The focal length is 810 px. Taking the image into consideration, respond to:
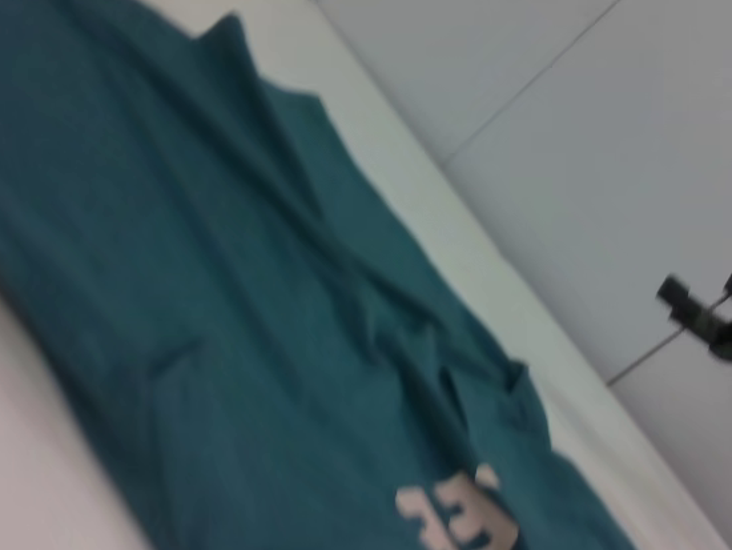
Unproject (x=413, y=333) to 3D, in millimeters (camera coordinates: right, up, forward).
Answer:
(31, -39, 536)

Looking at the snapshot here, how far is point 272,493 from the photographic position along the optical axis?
0.998 feet

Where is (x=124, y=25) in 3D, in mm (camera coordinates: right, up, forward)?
(-165, 171, 560)

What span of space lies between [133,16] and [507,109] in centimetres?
64.8

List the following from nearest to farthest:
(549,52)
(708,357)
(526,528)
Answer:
1. (526,528)
2. (708,357)
3. (549,52)

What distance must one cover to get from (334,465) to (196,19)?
0.50 m

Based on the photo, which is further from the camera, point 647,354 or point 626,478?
point 647,354

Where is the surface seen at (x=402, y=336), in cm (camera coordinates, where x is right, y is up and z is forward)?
(2.3, -3.9, 51.3)

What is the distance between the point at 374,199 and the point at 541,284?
0.40m

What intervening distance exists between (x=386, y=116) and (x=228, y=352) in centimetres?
79.9

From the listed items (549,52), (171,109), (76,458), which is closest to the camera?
(76,458)

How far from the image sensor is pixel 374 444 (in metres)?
0.41

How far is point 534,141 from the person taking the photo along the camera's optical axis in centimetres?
109.6

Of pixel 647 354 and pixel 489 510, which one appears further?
pixel 647 354

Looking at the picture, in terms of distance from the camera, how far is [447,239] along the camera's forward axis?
864mm

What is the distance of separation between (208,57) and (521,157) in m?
0.57

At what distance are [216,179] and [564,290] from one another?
0.65 meters

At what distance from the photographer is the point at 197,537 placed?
26.6 centimetres

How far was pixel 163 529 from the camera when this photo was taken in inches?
10.31

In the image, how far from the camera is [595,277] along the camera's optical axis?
1022 millimetres

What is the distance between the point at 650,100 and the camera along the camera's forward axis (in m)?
1.02

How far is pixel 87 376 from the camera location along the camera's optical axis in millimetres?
278

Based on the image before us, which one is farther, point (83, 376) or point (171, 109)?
point (171, 109)
